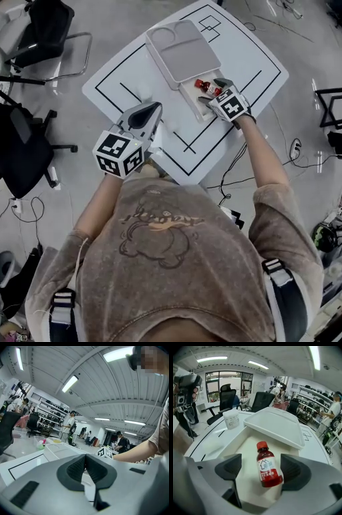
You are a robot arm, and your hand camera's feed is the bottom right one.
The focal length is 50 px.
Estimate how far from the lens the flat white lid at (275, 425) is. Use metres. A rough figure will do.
0.16 metres
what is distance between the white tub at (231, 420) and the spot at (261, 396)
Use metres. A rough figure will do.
0.83 metres
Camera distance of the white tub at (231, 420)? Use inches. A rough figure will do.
8 inches
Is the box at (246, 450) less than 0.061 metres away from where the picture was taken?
no
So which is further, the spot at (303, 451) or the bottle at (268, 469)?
the spot at (303, 451)
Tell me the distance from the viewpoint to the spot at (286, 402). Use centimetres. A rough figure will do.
198 centimetres
